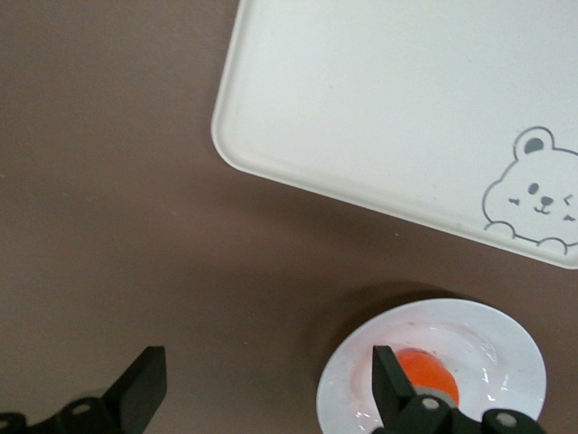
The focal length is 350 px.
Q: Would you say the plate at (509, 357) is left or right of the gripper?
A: right
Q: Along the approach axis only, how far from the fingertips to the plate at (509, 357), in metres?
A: 0.167
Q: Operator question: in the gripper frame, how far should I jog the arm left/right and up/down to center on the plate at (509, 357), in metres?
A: right by 0.222; down by 0.086
